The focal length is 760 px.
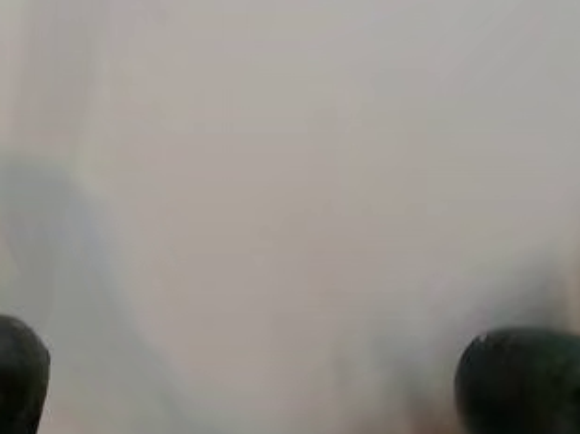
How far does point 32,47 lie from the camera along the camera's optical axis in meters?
0.359

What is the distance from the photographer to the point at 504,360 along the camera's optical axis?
9.5 cm

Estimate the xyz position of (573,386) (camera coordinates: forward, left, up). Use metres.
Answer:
(0.081, -0.029, -0.018)

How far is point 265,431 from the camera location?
78.0 centimetres

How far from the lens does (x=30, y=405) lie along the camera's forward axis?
91mm

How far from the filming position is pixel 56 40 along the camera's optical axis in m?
0.354

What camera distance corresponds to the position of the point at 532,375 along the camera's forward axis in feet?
0.291

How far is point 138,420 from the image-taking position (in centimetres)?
76.2

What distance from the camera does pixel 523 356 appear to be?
0.092 metres

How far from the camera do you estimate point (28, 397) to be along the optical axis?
0.296ft
